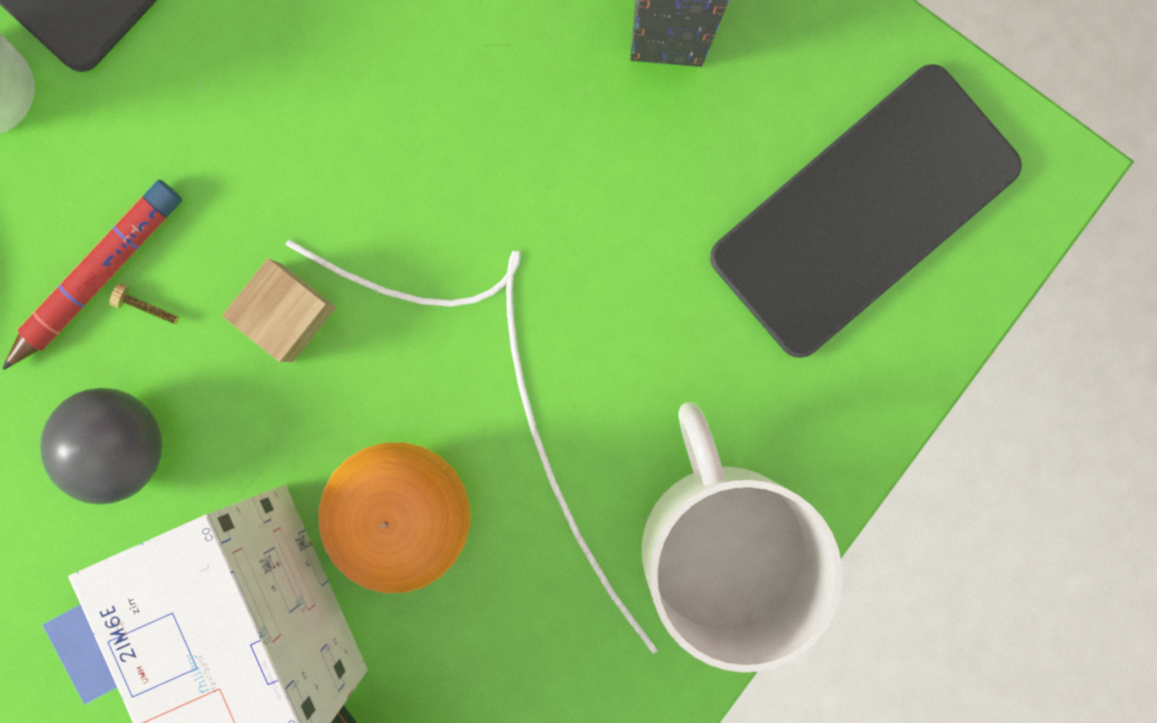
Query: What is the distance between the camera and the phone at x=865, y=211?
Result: 77.1 centimeters
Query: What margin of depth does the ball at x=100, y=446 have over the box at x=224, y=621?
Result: 11.0 centimeters
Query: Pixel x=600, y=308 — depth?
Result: 77.9 centimeters
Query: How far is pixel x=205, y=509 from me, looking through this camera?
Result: 77.9 centimeters
